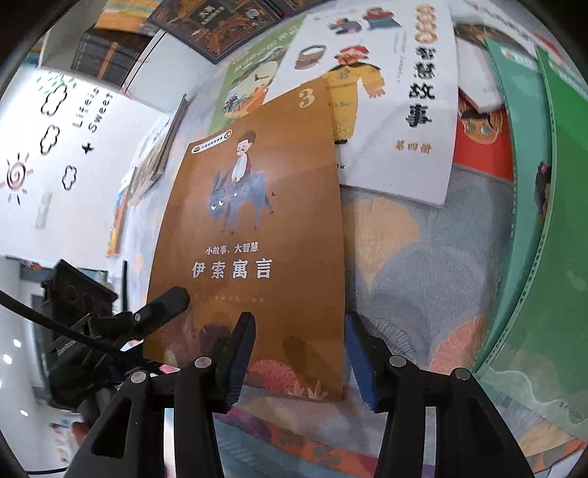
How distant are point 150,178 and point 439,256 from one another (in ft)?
1.399

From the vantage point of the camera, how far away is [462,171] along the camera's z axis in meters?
0.090

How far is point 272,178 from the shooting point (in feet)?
0.498

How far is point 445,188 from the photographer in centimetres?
9.5

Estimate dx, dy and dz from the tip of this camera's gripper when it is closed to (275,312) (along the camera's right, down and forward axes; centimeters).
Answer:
(-1.4, -0.5, 0.4)

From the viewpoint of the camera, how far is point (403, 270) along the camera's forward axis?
0.352ft

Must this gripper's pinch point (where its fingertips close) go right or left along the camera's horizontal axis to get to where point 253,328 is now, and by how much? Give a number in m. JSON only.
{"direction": "left", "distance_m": 0.023}

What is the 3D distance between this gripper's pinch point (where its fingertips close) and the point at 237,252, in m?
0.065

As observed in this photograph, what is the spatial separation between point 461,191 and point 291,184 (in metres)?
0.103

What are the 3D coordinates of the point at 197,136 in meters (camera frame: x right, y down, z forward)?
(-0.143, -0.178, 0.271)

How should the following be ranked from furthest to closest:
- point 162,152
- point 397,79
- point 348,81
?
point 162,152, point 348,81, point 397,79

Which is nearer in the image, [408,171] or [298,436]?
[408,171]

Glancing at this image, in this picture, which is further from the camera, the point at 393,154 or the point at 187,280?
the point at 187,280

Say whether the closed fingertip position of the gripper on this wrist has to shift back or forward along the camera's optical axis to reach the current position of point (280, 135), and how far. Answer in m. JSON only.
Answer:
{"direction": "forward", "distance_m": 0.026}

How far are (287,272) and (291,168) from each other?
0.070 metres

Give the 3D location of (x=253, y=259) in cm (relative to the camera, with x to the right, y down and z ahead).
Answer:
(-2.8, 0.0, 14.7)

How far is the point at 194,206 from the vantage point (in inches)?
7.30

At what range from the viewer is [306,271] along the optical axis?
0.130m

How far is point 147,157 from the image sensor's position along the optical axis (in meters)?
0.396

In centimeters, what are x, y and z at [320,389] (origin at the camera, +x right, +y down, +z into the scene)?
(1.4, 7.6, 11.7)

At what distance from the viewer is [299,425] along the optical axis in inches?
5.07

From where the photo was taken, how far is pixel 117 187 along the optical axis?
4.021ft

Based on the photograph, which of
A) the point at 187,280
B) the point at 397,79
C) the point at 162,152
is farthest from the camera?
the point at 162,152

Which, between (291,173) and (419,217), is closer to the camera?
(419,217)

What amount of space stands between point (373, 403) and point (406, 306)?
2.23 inches

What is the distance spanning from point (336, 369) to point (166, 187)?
0.348 meters

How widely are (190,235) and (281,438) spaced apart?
0.182 m
